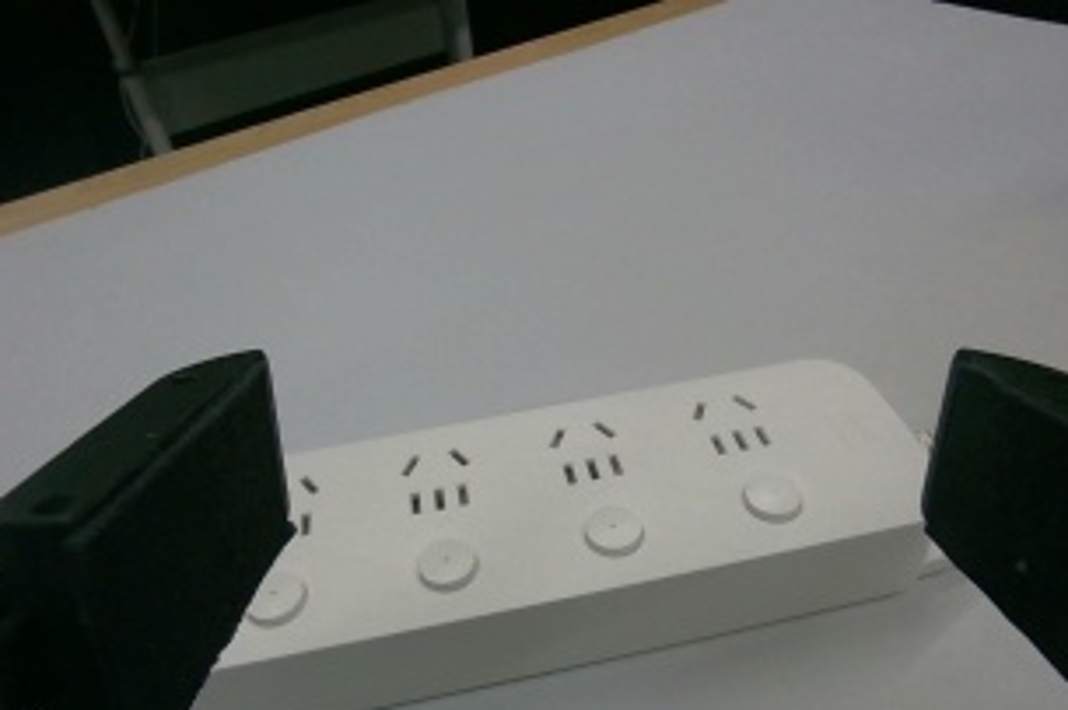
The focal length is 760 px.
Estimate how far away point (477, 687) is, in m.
0.197
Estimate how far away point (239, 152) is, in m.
0.489
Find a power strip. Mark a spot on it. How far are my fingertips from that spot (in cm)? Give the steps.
Where the fingertips would meet: pixel (587, 387), depth ≈ 10.8 cm
Power strip: pixel (530, 543), depth ≈ 19.3 cm
Forward = object depth - fingertip depth = 19.3 - 10.8 = 8.5 cm
Right of the fingertips ≈ -1.1 cm
Down from the fingertips ≈ 3.6 cm
Straight-line distance = sqrt(forward^2 + right^2 + down^2) = sqrt(8.5^2 + (-1.1)^2 + 3.6^2) = 9.3 cm
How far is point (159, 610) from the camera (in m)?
0.072
